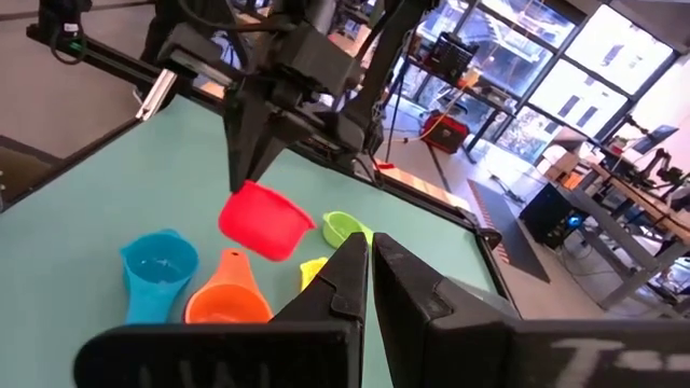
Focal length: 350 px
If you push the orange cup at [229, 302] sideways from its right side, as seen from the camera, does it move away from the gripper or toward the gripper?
away from the gripper
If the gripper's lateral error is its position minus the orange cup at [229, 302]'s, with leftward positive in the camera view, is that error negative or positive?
negative
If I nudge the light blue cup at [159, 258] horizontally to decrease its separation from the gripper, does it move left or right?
right
